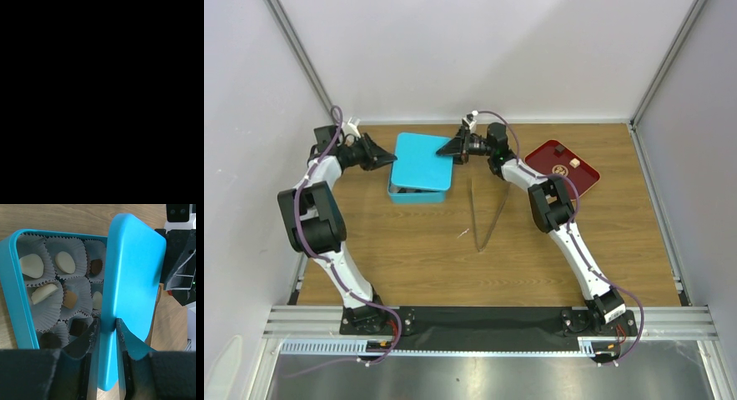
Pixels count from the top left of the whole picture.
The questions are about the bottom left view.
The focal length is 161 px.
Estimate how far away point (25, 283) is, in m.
0.196
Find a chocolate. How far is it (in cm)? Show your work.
Position in the image: (31, 265)
Endpoints: (30, 254), (34, 278)
Span in pixels = √((34 - 30)² + (278 - 254)²) = 24 px
Actual span ≈ 3.1 cm
Distance from the camera = focal length · actual span / span in pixels = 161 · 3.1 / 24 = 20.8 cm
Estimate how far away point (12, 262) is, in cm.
16.1
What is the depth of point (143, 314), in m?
0.224
